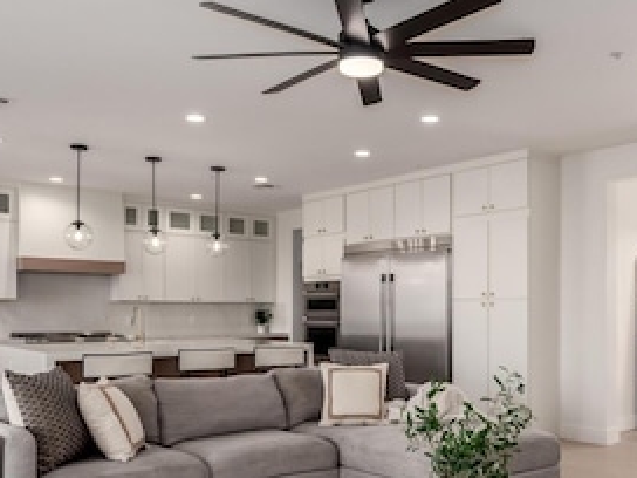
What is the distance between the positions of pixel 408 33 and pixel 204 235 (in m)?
7.32

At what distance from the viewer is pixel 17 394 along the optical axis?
367 centimetres

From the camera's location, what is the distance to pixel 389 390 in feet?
17.0

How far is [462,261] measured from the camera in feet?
23.5

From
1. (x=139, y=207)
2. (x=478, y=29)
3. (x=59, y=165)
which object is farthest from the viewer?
(x=139, y=207)

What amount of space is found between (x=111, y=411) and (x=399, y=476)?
1.59m

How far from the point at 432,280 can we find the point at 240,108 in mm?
2960

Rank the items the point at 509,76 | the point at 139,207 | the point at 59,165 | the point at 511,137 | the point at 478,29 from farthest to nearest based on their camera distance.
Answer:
the point at 139,207 > the point at 59,165 > the point at 511,137 > the point at 509,76 > the point at 478,29

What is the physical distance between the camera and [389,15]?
3668 millimetres

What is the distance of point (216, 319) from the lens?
416 inches

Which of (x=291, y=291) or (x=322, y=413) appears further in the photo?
(x=291, y=291)

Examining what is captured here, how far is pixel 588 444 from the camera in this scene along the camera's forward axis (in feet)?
21.3

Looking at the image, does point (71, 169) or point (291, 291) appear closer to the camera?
point (71, 169)

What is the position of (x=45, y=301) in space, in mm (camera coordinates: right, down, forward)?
(-3305, 784, 9238)

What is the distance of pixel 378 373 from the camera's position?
192 inches

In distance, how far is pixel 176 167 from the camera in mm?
7723

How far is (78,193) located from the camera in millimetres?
8562

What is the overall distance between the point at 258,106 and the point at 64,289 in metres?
5.16

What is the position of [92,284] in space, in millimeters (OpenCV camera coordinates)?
(-2864, 611, 9652)

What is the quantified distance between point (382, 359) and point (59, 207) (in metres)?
5.20

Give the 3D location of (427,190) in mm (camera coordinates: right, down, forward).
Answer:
(1139, -480, 7633)

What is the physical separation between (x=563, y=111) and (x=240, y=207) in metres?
5.82
